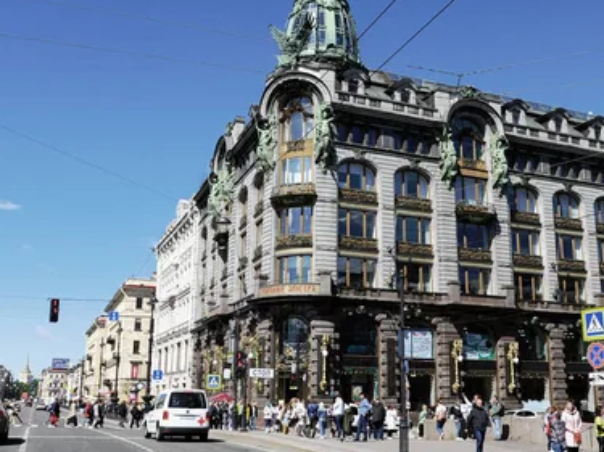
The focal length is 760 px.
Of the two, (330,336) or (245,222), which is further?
(245,222)

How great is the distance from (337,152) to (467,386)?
17.5 metres

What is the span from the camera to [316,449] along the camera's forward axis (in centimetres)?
2373

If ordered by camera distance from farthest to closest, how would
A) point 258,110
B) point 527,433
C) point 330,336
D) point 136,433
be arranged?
point 258,110
point 330,336
point 136,433
point 527,433

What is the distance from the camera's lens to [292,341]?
46117 millimetres

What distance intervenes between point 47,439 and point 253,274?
23623 millimetres

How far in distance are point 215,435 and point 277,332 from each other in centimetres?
1191

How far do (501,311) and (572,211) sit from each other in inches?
464

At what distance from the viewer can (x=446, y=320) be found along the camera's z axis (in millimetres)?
47977

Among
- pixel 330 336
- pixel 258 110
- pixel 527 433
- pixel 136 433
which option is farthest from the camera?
pixel 258 110

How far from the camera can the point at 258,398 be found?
4731 cm

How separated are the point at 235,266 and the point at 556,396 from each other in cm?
2459

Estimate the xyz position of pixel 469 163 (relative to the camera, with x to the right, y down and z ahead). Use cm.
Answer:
(1160, -436, 5166)

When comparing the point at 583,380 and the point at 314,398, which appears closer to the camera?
the point at 314,398

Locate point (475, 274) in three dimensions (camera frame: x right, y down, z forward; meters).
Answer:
(11.81, 3.29, 50.64)

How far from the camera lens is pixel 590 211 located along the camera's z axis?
56.0 meters

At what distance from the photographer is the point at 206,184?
227ft

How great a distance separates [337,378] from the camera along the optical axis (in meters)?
44.9

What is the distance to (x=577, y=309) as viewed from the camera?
52470mm

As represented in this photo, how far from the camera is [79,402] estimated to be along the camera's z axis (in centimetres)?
7688

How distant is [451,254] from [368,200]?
675 cm

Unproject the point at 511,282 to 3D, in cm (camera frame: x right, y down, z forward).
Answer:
(1432, 386, 5081)
